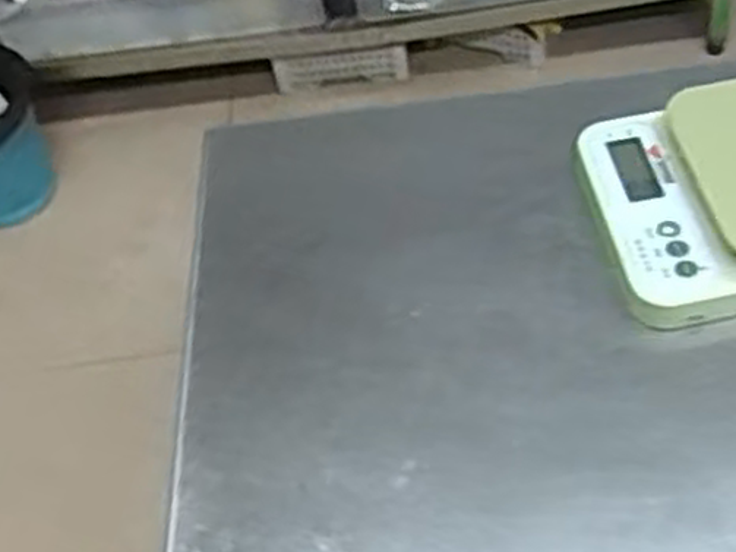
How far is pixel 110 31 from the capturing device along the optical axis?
2071 mm

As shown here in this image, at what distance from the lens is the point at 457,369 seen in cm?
56.6

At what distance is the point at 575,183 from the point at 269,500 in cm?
25.2

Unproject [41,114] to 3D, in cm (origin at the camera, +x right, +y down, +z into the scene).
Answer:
(-64.8, -32.0, 222.0)

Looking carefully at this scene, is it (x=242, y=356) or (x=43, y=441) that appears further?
(x=43, y=441)

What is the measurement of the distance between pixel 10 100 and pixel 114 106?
20.6 cm

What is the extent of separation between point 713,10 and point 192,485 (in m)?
1.71

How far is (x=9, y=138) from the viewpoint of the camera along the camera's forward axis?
6.611ft

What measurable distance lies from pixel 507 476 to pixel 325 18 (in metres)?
1.59

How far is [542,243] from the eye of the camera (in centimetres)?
60.4

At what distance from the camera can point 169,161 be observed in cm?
205.1

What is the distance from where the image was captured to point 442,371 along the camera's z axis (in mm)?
568

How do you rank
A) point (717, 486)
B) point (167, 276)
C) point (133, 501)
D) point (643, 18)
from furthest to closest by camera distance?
1. point (643, 18)
2. point (167, 276)
3. point (133, 501)
4. point (717, 486)

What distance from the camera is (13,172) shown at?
201.4cm

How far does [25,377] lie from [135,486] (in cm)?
32.4

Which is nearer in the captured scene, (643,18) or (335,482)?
(335,482)

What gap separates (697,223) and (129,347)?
134.7 centimetres

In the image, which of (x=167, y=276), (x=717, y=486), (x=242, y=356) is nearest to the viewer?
(x=717, y=486)

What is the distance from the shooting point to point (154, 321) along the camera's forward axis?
5.871 ft

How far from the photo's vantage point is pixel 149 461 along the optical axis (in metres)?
1.68

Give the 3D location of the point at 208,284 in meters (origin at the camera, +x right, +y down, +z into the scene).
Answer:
(-0.091, 0.005, 0.627)

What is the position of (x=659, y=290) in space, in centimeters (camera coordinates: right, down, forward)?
(15.3, 0.8, 55.3)

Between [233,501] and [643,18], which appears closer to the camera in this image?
[233,501]
